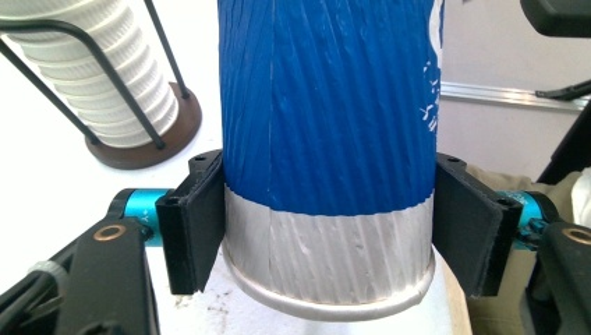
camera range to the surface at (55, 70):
204mm
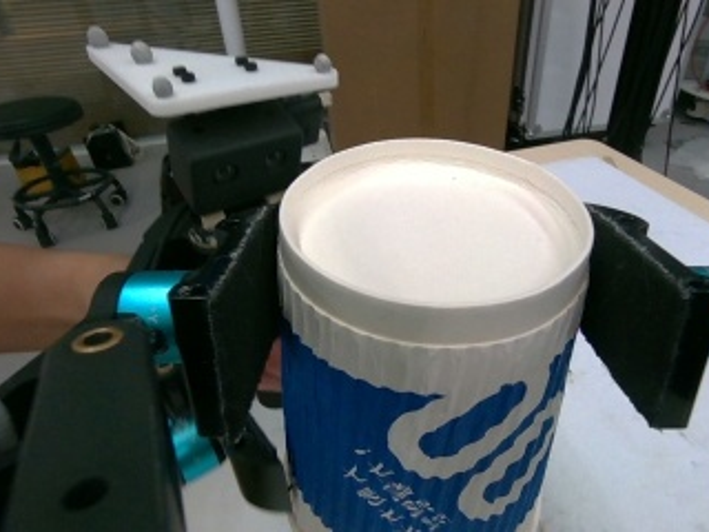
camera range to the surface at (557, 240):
89mm
